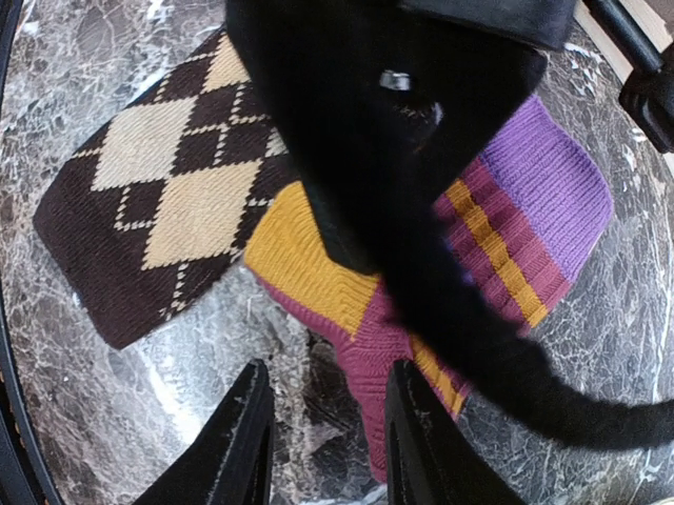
**Question:** Who's farther from the camera here, the spot at pixel (501, 61) or the spot at pixel (493, 178)?
**Answer:** the spot at pixel (493, 178)

**Question:** How far off is the spot at pixel (248, 148) from whoever took this picture? No need to be exact. Write numbers in words.
**Answer:** twelve centimetres

**Question:** What is the depth value of the spot at pixel (309, 307)? No need to be exact. Write numbers in words.
**Answer:** eleven centimetres

**Question:** Where along the depth axis is the spot at pixel (630, 371), counting from the camera? No need to be exact. Write numbers in words.
**Answer:** fifteen centimetres

**Question:** What's the z-distance of the spot at pixel (73, 68) from the camera? No need to be exact. Write numbers in words.
**Answer:** twelve centimetres

**Question:** How far do you reckon the spot at pixel (150, 38) is from the spot at pixel (501, 61)? No need to be exact. Write numbers in words.
**Answer:** fifteen centimetres

**Question:** How far do you reckon the spot at pixel (309, 307) is from the spot at pixel (493, 178)? No need to be exact. Write numbers in words.
**Answer:** nine centimetres

**Question:** Is the separation between the spot at pixel (150, 38) and the camera under 20 centimetres? Write 1 for yes and 0 for no.
**Answer:** 1

